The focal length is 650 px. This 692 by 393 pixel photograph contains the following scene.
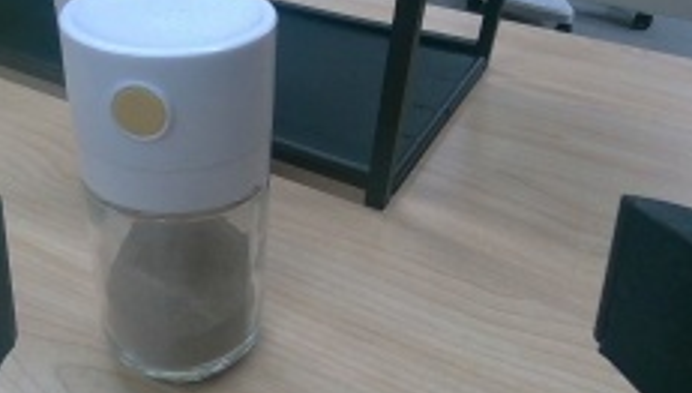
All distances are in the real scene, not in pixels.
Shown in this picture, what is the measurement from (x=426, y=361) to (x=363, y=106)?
0.699ft

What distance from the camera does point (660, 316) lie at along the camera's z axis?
0.090m

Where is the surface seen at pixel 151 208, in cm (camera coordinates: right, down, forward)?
(-6.0, 0.4, 19.5)

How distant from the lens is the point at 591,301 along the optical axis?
12.81 inches

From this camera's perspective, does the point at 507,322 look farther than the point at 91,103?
Yes

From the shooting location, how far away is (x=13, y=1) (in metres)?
0.555

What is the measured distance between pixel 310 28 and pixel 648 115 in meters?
0.266

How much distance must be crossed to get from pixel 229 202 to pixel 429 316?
0.135 meters

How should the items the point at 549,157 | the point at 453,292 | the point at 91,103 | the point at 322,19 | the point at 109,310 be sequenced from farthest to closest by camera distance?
the point at 322,19 > the point at 549,157 > the point at 453,292 > the point at 109,310 > the point at 91,103

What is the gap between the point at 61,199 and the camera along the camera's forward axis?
344 mm

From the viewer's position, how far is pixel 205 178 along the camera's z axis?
0.192 m

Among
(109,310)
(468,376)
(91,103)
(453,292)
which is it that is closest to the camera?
(91,103)

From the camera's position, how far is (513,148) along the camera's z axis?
1.435ft

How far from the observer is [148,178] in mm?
188

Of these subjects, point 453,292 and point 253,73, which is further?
point 453,292

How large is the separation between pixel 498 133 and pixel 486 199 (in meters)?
0.082

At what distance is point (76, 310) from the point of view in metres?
0.279

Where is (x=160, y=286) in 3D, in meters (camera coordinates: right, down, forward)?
(-0.064, 0.031, 0.218)

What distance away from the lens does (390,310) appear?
11.99 inches

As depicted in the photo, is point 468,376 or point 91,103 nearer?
point 91,103

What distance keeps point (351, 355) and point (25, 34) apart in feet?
1.291

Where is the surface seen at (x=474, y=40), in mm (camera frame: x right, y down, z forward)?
(103, -128, 550)

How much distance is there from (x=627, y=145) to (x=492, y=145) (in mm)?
90
